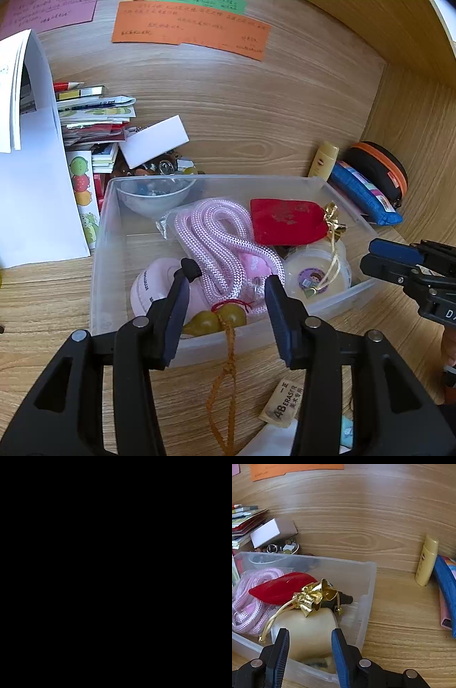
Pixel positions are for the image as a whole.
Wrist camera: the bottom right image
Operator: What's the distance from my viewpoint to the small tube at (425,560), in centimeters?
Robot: 27.7 centimeters
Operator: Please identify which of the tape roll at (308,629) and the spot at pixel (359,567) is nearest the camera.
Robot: the tape roll at (308,629)
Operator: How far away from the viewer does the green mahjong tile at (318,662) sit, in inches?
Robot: 6.2 inches
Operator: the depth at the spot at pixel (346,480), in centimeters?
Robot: 26.5 centimeters
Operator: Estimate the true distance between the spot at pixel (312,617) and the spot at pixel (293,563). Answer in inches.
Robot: 4.8 inches
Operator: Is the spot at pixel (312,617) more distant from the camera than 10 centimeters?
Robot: yep
